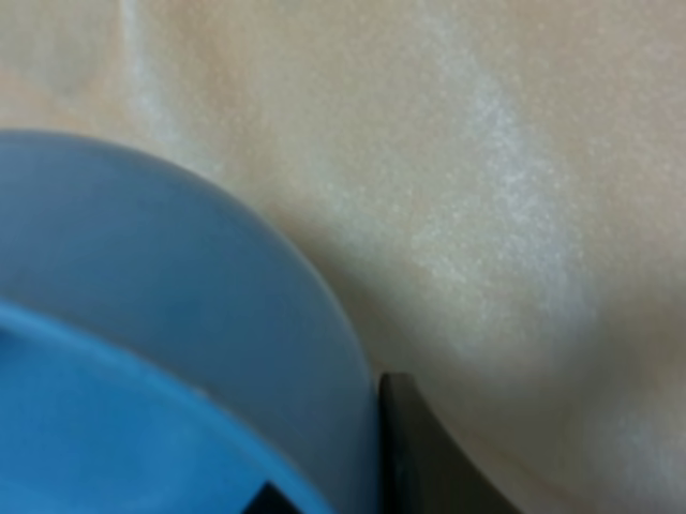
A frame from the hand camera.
[INFO] sensor-to-spot at <234, 126> distance (mm): 172
[INFO] viewer distance to the spot at <602, 95> (mm): 172
[INFO] direct distance the spot at <234, 126>–the spot at <602, 95> (mm): 97
[INFO] the spot at <548, 387> → the spot at <50, 115> length (mm): 159
